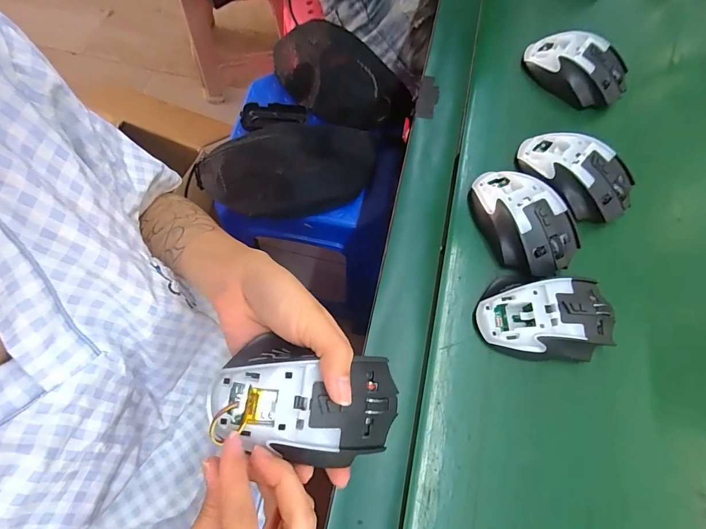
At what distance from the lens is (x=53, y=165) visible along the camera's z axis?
222 mm

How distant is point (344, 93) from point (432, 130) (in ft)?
0.943

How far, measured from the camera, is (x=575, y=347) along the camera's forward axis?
297 mm

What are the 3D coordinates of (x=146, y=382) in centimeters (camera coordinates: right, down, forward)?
(-17.2, 9.8, 30.4)

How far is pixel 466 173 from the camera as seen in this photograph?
0.388 m

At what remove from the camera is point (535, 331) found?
298 mm

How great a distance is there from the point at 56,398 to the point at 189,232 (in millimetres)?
150

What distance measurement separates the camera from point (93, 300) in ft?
0.807

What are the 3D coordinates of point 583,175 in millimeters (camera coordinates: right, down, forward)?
(222, -86, 353)

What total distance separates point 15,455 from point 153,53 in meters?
1.834

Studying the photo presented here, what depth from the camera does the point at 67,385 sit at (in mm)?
226

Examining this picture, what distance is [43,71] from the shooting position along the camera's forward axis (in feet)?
0.698

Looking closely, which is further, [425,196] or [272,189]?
[272,189]

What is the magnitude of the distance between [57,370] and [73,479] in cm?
8.0

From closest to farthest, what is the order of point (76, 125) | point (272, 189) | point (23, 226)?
point (23, 226) → point (76, 125) → point (272, 189)

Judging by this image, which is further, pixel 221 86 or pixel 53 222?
pixel 221 86

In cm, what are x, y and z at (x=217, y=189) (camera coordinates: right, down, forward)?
(-21.5, -11.9, 57.8)

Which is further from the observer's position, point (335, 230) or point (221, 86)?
point (221, 86)

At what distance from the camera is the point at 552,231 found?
12.94 inches

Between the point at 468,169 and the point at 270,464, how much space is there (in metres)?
0.331

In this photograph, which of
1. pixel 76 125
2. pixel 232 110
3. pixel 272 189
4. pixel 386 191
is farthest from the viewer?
pixel 232 110

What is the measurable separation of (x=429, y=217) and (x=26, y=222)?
0.303 m

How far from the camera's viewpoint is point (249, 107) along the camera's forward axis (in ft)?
2.046
